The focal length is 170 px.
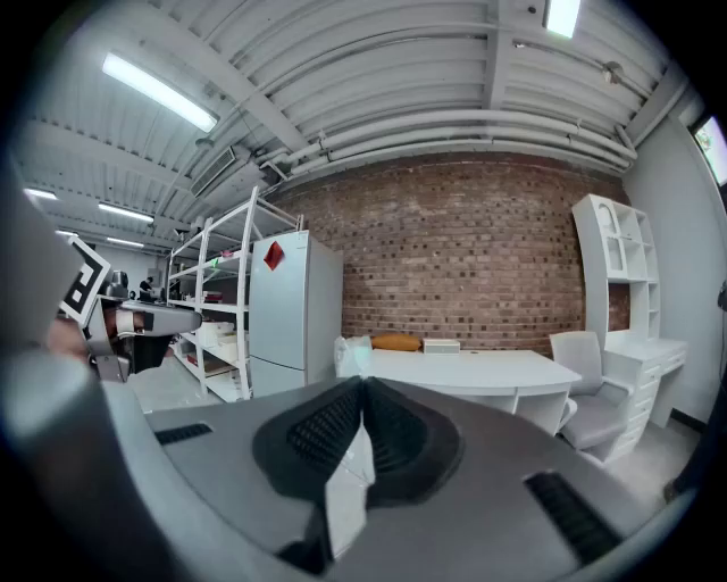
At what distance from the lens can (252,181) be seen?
179.1cm

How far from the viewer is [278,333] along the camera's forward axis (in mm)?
1005

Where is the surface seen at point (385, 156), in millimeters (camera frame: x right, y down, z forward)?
(225, -1411, 1515)

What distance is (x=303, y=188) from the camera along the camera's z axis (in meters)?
1.887

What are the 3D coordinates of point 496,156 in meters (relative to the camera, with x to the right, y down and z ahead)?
(1.309, -1.334, 1.173)

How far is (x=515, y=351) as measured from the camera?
3.322 feet

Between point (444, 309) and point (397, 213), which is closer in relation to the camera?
point (444, 309)

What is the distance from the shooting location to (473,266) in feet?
3.991

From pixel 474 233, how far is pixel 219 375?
2996 millimetres

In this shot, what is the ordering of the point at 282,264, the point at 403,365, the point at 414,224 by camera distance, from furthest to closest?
the point at 414,224 > the point at 282,264 > the point at 403,365

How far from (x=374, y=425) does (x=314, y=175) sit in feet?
7.781

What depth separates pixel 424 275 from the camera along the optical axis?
133.8cm

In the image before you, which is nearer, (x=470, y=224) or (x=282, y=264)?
(x=282, y=264)

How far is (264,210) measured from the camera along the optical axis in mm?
1304

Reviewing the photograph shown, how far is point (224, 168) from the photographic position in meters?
1.470

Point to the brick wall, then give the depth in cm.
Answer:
[477, 272], 120.0 cm

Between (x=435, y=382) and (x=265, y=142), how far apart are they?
282.2 centimetres

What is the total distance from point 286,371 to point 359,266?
3.341ft
